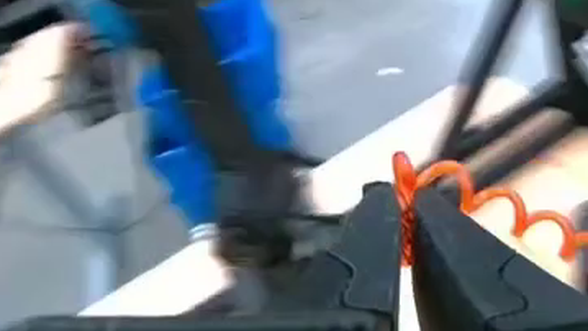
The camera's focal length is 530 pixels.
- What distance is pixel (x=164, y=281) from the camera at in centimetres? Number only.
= 66
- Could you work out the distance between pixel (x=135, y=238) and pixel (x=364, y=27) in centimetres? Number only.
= 155
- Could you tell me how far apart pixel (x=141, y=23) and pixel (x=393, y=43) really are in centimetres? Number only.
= 232
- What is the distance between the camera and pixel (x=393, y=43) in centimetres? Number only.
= 252
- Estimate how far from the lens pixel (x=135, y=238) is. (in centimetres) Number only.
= 215
